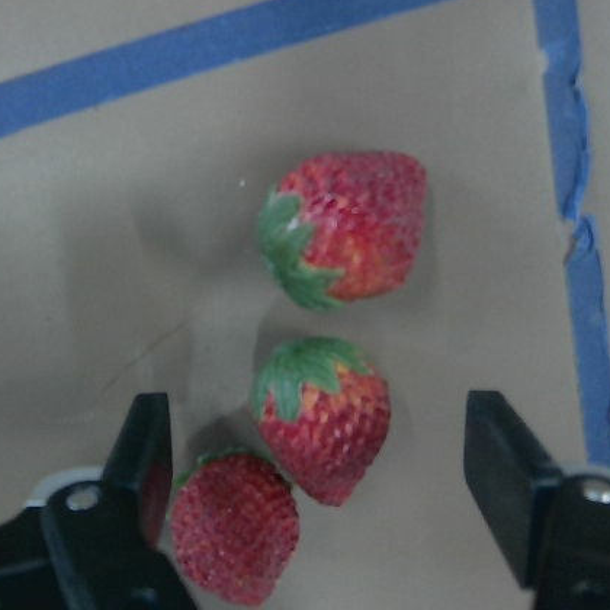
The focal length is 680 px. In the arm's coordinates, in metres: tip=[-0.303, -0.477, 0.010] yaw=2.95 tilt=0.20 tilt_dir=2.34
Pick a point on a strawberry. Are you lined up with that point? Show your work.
Strawberry: at (321, 403)
Going straight down, the gripper lands at: (318, 424)
Offset right in the picture ≈ -0.003 m
Offset up in the picture ≈ 0.015 m
Picture right, in the arm's axes = (cos(yaw), sin(yaw)) = (cos(2.95), sin(2.95)) = (-0.982, 0.190)
Picture up, in the arm's axes = (-sin(yaw), cos(yaw)) = (-0.190, -0.982)
Move = offset right · picture right + offset up · picture up = -0.003 · (-0.982, 0.190) + 0.015 · (-0.190, -0.982) = (0.000, -0.015) m
Target = tip + move = (-0.303, -0.477) + (0.000, -0.015) = (-0.303, -0.492) m
Distance to move = √(0.000² + (-0.015)²) = 0.015 m
Lined up (within 0.02 m)? 0.015 < 0.02, so yes
